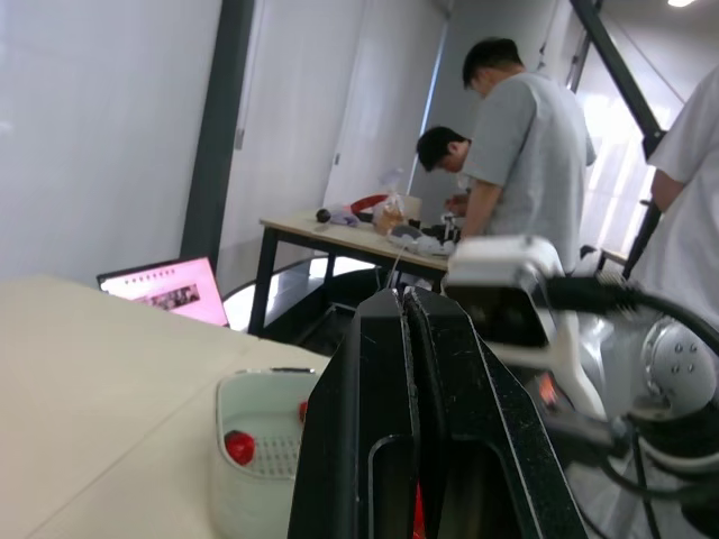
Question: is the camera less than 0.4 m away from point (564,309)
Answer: Yes

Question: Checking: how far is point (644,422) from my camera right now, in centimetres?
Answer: Approximately 27 cm

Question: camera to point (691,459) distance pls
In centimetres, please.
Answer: Approximately 26 cm

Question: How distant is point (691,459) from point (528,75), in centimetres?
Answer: Approximately 107 cm

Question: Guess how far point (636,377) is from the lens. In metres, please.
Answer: Approximately 0.25 m

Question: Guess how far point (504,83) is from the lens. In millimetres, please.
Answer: Approximately 1130 mm

